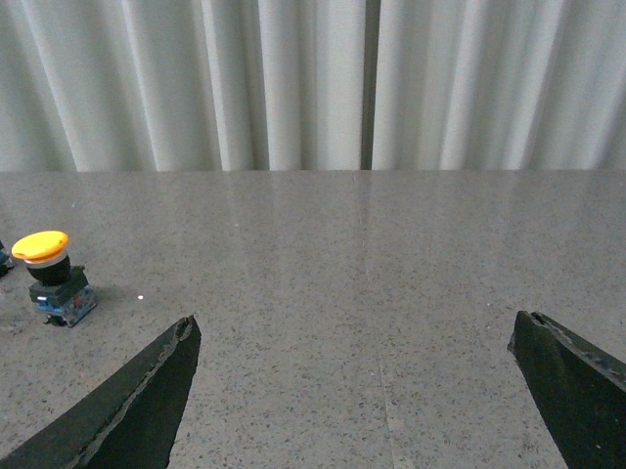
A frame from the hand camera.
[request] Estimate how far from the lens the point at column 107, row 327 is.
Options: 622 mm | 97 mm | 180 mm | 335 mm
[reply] 335 mm
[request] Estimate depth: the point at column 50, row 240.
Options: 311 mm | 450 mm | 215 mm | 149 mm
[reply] 311 mm
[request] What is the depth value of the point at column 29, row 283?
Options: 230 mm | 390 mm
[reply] 390 mm
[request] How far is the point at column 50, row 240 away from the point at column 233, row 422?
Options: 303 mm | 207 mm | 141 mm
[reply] 207 mm
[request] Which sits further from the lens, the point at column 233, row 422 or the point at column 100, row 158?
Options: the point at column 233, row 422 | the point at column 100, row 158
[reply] the point at column 100, row 158
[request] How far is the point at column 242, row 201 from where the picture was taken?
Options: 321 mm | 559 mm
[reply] 559 mm
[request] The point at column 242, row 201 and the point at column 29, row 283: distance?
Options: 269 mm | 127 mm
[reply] 269 mm
